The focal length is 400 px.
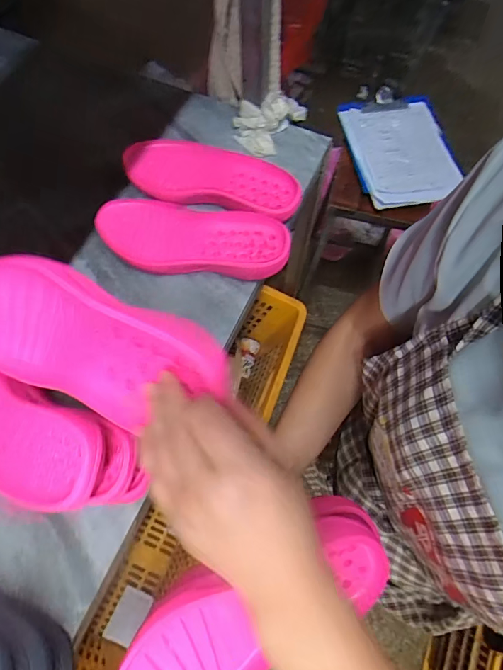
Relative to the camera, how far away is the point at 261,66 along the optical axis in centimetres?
54.7

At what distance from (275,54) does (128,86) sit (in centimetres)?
24.1

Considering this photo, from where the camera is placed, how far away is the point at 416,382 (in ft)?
0.943

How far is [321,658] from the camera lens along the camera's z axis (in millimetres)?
208

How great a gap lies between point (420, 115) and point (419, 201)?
265 mm

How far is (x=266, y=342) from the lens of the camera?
1170 mm

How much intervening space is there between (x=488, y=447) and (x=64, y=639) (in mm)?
412

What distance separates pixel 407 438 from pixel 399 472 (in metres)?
0.040

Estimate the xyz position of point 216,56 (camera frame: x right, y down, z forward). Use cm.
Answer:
(-4.9, -39.3, 56.4)

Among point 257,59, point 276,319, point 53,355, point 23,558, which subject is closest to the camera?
point 53,355

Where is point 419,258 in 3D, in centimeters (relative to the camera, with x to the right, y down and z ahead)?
(13.6, -6.2, 32.3)

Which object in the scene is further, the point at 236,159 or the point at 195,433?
the point at 236,159

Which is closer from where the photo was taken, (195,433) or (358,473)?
(195,433)

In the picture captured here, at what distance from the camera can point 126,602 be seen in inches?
42.85

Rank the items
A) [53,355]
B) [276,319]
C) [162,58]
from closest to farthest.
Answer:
[53,355]
[162,58]
[276,319]

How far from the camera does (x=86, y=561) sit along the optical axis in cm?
40.9

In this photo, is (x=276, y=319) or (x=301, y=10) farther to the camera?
(x=276, y=319)

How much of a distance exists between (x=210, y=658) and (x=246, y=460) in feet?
0.793

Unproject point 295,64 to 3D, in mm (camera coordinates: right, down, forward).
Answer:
(102, -632, 937)

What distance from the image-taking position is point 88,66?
0.611 metres

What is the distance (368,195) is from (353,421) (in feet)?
1.793

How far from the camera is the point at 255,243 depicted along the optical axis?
1.683 feet

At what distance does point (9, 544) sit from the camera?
410 mm
